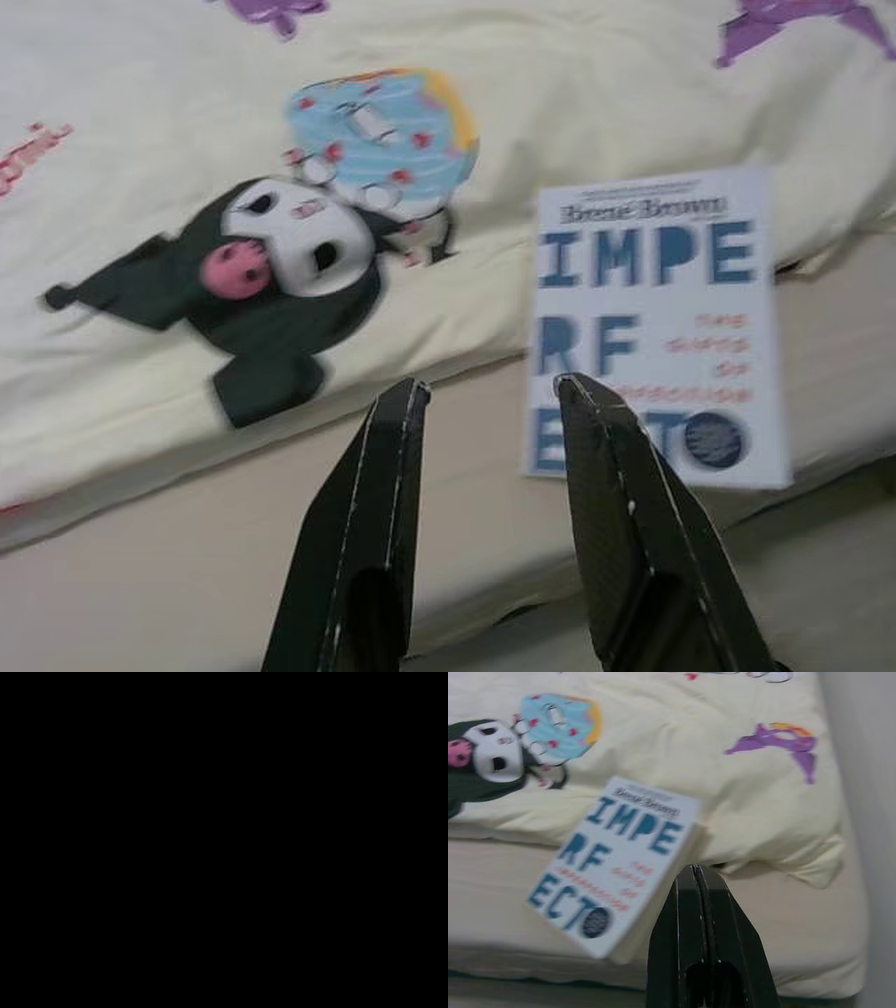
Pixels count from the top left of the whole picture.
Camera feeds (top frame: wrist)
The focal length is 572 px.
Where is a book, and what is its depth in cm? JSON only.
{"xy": [654, 320], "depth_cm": 35.1}
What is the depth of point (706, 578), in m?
0.065
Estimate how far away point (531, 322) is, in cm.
37.1
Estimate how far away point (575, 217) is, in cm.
38.4
